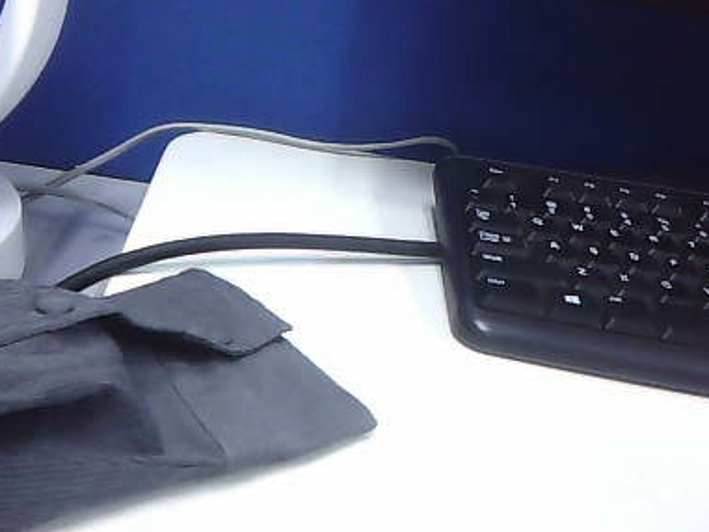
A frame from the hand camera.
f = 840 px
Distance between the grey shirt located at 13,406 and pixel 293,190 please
Approximately 10.5 in
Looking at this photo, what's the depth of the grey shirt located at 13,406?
Approximately 8.6 in
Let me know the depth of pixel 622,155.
Approximately 23.0 in
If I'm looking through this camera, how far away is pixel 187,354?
Approximately 11.4 in
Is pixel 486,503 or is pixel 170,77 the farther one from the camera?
Pixel 170,77
